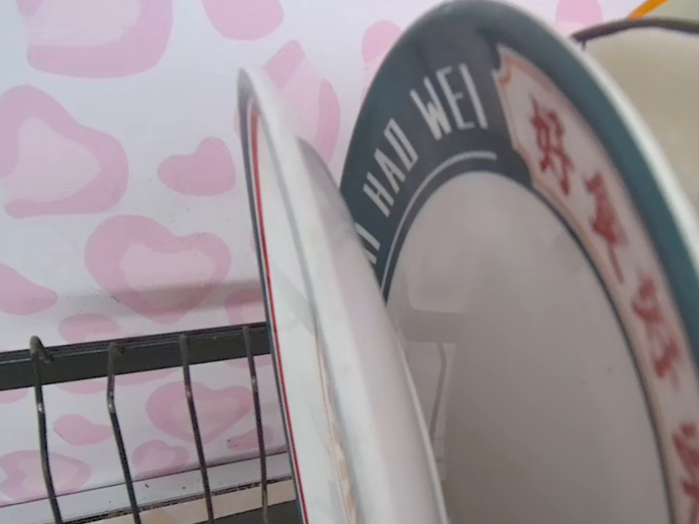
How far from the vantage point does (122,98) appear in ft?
0.934

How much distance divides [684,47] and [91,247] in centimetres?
30.6

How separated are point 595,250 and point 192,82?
0.810ft

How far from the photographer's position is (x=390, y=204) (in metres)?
0.159

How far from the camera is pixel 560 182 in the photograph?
8.1cm

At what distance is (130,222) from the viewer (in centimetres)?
32.3

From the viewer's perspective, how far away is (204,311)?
0.367 meters

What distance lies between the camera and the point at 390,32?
28.2 cm

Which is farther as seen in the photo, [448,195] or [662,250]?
[448,195]

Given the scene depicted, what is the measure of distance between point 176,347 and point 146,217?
0.397 ft

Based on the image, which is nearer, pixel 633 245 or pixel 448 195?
pixel 633 245

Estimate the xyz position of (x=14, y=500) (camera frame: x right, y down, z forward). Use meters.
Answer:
(-0.250, 0.174, 0.440)

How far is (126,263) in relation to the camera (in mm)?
337

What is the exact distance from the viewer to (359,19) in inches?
10.94

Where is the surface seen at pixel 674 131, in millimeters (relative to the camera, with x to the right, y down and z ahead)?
(67, -25, 104)

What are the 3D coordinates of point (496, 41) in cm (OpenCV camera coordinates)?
(2.4, -3.2, 8.8)

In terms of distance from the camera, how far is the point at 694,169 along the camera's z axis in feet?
0.332

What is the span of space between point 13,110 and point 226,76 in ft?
0.300

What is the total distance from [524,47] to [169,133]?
0.246m

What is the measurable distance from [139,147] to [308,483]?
186mm
